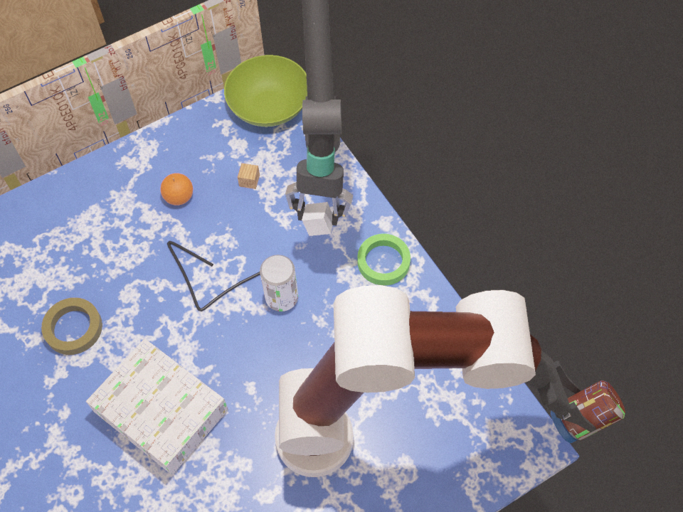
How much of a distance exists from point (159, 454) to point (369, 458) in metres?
0.38

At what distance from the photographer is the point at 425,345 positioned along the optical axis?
1276mm

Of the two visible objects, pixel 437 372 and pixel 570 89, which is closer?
pixel 437 372

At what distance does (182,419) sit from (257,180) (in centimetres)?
55.9

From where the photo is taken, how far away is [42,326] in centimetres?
177.2

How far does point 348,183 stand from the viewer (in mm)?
1946

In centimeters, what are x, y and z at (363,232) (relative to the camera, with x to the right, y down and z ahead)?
(4.6, -4.8, 188.8)

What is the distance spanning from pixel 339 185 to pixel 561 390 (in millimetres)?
515

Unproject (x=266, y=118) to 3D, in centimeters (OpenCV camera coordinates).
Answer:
(-16.7, -30.5, 202.6)

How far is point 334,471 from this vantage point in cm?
164.8

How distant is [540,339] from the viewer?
2680 mm

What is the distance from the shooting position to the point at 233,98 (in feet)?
6.64

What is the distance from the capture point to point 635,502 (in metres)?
2.45

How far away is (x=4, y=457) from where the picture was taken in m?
1.67

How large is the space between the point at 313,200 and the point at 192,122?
13.40 inches

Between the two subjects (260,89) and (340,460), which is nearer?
(340,460)

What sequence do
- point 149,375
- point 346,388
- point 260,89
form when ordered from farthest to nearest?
1. point 260,89
2. point 149,375
3. point 346,388
